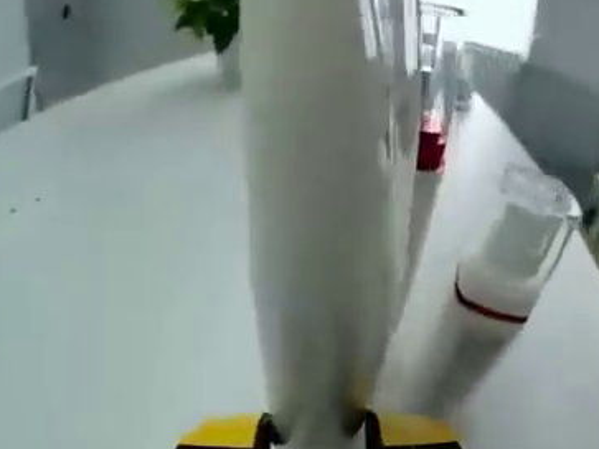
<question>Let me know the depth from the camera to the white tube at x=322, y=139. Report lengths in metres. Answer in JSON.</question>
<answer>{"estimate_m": 0.052}</answer>
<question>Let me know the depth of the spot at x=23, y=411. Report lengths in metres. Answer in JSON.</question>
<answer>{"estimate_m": 0.130}</answer>
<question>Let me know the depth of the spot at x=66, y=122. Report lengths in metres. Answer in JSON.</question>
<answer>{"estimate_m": 0.613}</answer>
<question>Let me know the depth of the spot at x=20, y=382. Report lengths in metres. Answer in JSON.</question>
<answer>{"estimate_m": 0.146}</answer>
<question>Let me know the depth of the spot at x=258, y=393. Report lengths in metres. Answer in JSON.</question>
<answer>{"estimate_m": 0.160}</answer>
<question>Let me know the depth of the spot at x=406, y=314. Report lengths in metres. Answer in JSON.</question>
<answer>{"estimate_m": 0.207}</answer>
